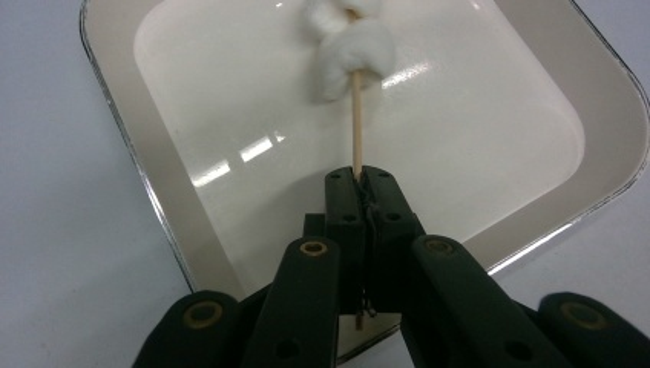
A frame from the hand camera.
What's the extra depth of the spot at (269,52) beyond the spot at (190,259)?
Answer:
2.4 cm
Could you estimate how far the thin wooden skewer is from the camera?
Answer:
11.2 cm
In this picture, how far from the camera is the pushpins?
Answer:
The camera can't see the pushpins from here.
